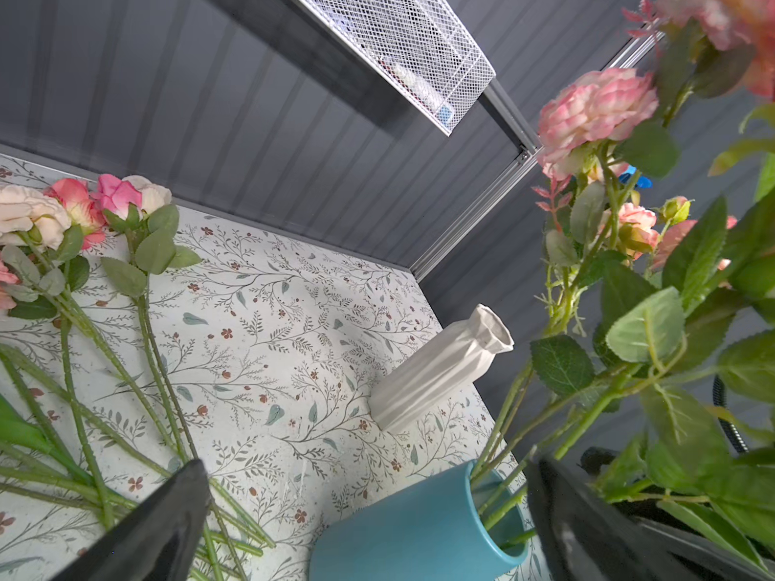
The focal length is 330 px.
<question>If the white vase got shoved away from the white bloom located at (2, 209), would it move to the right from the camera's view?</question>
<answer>yes</answer>
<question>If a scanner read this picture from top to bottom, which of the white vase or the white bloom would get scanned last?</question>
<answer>the white vase</answer>
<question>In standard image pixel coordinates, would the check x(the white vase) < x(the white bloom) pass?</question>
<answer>no</answer>
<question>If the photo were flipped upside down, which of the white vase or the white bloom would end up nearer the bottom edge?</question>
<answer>the white bloom</answer>
